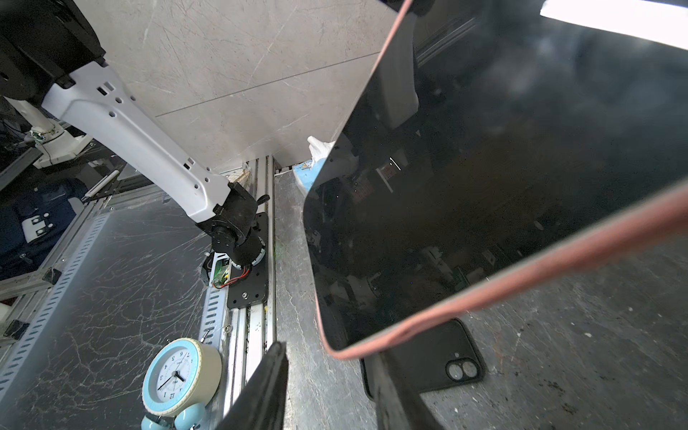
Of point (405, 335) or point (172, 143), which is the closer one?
point (405, 335)

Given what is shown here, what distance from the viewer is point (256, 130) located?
0.63 m

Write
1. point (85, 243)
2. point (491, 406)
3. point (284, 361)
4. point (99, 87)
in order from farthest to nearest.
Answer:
point (85, 243), point (491, 406), point (99, 87), point (284, 361)

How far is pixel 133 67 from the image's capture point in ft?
1.64

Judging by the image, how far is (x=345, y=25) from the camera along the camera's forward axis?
0.51m

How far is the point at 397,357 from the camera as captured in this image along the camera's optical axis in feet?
1.06

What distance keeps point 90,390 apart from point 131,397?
81 mm

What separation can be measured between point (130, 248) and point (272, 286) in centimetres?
38.3

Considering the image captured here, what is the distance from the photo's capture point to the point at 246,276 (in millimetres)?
440

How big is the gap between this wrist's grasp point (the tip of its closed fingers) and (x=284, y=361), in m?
0.02

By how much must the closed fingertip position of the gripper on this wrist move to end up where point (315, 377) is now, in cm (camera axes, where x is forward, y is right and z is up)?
(23.4, -2.2, -15.5)

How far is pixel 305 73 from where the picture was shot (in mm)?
558

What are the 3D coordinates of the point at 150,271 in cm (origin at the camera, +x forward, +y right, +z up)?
(50.0, -37.6, -10.9)

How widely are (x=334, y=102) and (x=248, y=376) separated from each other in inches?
22.32

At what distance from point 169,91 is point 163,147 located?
34.3cm

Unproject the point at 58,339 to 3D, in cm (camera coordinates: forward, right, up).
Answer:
(44.2, -50.2, -21.3)

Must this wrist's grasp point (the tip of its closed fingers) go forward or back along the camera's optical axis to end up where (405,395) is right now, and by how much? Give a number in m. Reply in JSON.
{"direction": "back", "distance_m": 0.030}

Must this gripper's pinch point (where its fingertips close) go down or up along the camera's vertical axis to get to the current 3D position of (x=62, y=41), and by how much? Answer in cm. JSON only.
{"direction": "up", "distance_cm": 20.5}

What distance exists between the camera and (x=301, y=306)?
396mm

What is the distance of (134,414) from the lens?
34.2cm

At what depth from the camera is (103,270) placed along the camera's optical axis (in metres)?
0.53

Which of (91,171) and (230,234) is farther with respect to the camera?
(91,171)

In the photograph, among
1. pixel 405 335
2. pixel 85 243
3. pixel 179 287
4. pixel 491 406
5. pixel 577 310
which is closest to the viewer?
pixel 405 335

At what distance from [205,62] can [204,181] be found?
1.091ft

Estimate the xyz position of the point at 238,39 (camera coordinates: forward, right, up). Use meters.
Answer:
(0.496, -0.191, 0.338)

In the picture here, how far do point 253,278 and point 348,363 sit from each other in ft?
0.69

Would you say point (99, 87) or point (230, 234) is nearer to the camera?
point (99, 87)
